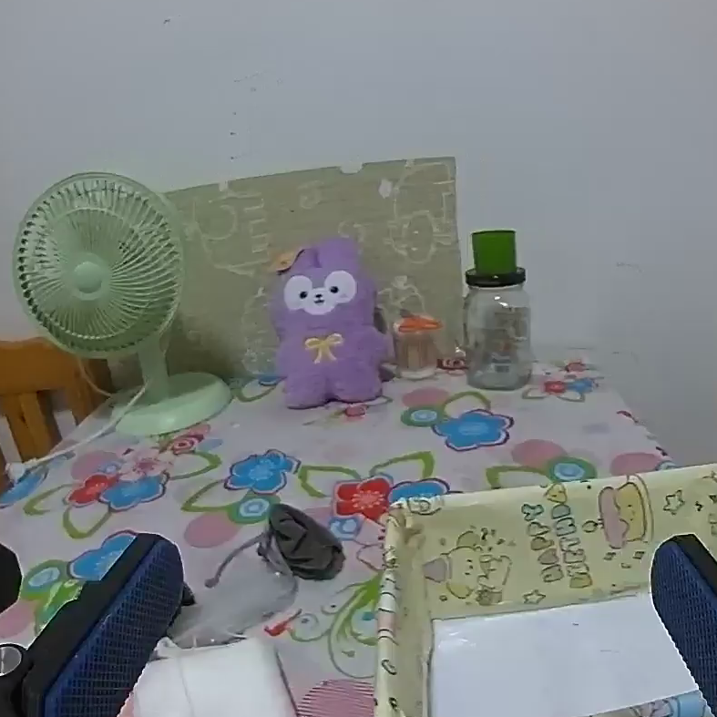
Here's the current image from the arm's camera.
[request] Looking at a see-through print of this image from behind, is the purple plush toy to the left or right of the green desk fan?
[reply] Left.
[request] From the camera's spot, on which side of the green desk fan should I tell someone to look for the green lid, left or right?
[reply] Right.
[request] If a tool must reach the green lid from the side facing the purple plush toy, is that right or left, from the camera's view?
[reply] Left.
